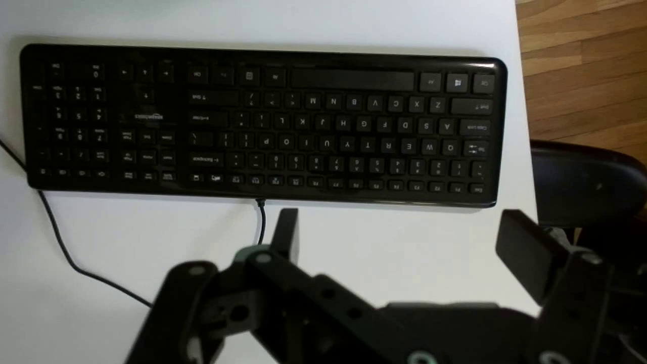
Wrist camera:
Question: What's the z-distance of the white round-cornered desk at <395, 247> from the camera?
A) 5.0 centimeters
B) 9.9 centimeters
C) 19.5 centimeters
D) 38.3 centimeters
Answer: D)

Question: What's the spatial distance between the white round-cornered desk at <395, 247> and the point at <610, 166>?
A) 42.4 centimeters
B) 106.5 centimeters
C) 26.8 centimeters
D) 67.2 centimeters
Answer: C)

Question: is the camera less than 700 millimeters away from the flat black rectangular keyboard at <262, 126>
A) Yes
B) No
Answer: A)

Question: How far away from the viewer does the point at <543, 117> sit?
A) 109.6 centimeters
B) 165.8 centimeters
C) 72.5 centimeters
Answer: A)

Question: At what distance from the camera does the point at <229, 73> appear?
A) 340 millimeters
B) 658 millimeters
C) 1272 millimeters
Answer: A)

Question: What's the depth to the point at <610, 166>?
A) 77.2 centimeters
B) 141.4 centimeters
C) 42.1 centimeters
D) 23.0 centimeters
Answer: C)

